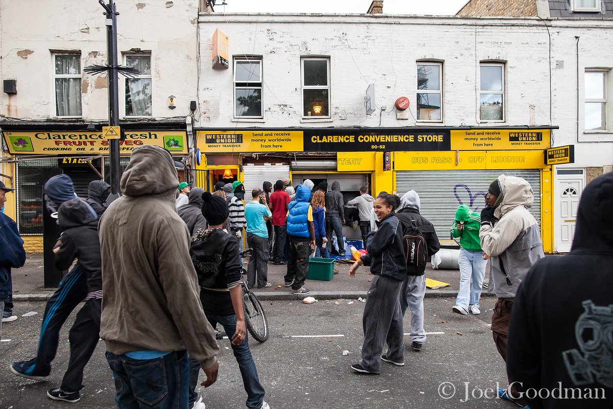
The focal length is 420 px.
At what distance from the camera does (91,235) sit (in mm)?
3922

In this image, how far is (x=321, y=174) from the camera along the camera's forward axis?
44.6 ft

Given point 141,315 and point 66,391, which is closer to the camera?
point 141,315

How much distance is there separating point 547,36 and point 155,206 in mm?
15382

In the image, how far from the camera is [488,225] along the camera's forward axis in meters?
4.33

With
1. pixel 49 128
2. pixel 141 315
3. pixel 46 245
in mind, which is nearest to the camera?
pixel 141 315

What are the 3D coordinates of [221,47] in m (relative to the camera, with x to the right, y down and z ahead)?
(-2.53, -4.68, 12.48)

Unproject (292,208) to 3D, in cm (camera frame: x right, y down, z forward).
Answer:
(-26, 8, 805)

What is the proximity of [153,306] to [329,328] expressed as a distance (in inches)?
169

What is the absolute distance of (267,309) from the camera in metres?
7.18

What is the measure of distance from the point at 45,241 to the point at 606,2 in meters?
17.8

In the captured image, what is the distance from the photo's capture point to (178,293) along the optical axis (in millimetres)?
2096

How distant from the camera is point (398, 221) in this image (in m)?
4.56

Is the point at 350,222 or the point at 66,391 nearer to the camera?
the point at 66,391

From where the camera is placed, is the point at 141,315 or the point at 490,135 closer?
the point at 141,315

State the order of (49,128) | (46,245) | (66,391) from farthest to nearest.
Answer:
(49,128), (46,245), (66,391)

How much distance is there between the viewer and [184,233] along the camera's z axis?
2.19 meters

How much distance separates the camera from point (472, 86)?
44.3 feet

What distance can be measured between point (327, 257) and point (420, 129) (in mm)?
5597

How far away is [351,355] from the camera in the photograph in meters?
5.02

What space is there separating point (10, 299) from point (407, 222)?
6.11 metres

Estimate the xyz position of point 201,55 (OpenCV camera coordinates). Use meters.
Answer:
(-3.24, -4.60, 12.89)

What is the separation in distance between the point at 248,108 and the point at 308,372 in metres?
10.2
